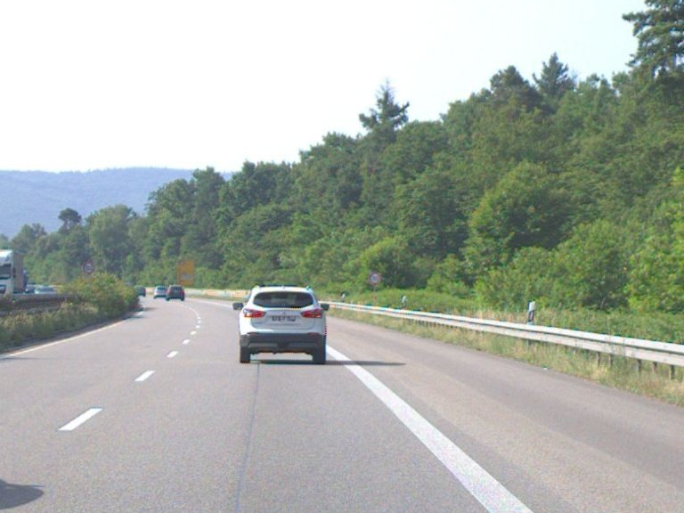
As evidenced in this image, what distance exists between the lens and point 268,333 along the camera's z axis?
61.0 m

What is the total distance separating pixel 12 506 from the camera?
70.0 feet

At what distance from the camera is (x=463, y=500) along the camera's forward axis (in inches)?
891

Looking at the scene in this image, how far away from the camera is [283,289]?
61443 millimetres

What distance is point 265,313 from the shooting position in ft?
201

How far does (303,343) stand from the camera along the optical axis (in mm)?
60983
